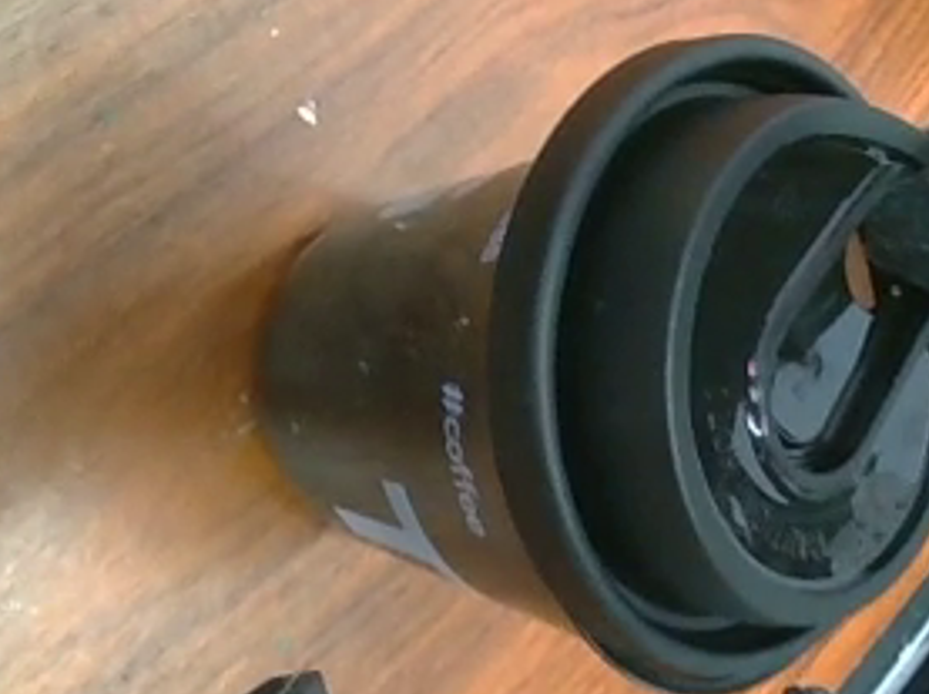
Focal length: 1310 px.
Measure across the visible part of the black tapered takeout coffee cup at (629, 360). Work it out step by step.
Real size ≈ 8.6 cm
Edges: (506, 603), (787, 49)
Size in the image = √((787 − 506)² + (603 − 49)²) = 621 px
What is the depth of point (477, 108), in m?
0.27
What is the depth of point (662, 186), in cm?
15.8
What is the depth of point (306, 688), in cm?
14.3
